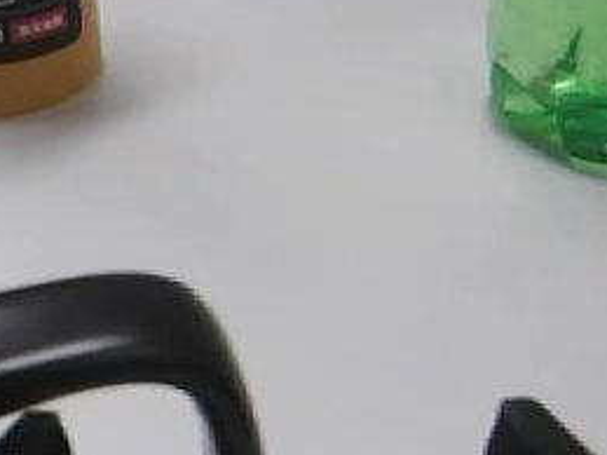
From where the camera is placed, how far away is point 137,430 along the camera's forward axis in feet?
0.656

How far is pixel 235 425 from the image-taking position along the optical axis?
0.116m

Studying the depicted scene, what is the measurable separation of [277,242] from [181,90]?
0.226 ft

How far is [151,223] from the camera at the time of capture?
0.815 ft

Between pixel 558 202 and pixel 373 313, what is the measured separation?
0.056 m

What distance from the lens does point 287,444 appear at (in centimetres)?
19.6

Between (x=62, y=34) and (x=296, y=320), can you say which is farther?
(x=62, y=34)

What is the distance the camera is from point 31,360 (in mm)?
104

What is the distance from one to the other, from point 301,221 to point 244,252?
1.6 centimetres

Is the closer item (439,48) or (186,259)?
(186,259)

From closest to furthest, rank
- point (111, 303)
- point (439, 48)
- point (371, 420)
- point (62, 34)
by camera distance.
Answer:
point (111, 303) < point (371, 420) < point (62, 34) < point (439, 48)

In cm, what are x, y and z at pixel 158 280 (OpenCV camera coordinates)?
(-1.5, 0.5, 11.5)

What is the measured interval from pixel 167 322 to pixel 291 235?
0.444 feet

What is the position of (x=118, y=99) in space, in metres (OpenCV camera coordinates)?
(-0.047, -0.032, 0.290)

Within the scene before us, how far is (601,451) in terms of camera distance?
0.635 ft

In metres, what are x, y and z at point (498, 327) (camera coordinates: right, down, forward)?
(0.037, 0.019, 0.219)

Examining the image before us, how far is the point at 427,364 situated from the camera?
0.692ft

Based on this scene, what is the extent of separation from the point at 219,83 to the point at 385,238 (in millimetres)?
77

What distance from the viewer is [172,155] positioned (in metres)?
0.269

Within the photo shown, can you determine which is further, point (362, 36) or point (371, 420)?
point (362, 36)

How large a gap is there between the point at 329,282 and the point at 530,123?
69 millimetres

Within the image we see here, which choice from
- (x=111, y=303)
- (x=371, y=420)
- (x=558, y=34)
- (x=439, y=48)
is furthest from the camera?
(x=439, y=48)

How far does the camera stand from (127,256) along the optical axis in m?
0.239
